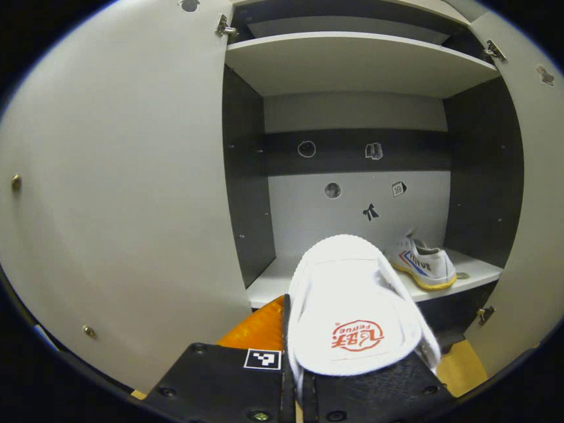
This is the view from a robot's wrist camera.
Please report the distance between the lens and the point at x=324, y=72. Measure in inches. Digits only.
12.4
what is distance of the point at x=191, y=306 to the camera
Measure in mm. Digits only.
166
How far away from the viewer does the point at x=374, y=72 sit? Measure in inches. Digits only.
11.4
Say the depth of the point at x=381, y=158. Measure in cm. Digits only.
44.4
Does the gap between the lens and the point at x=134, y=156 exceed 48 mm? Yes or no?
yes
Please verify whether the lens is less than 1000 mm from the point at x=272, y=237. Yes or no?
yes
